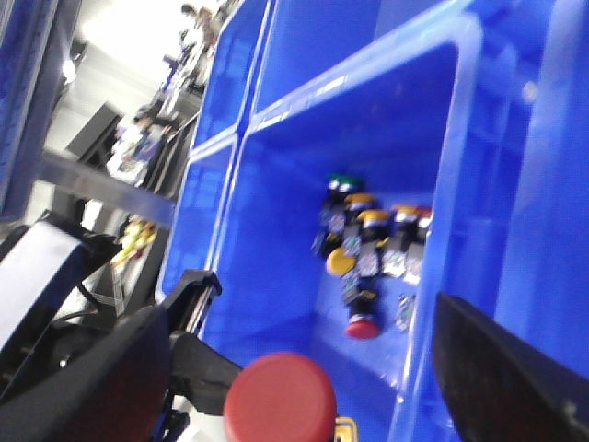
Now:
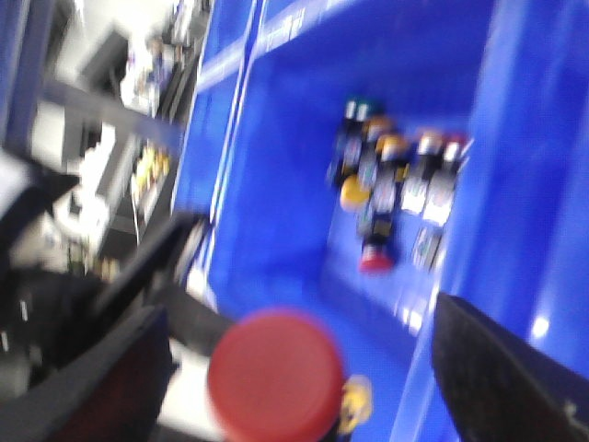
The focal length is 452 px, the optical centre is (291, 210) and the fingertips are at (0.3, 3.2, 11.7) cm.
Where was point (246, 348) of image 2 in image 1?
[255, 383]
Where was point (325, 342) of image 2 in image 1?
[321, 373]
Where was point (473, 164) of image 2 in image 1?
[437, 229]
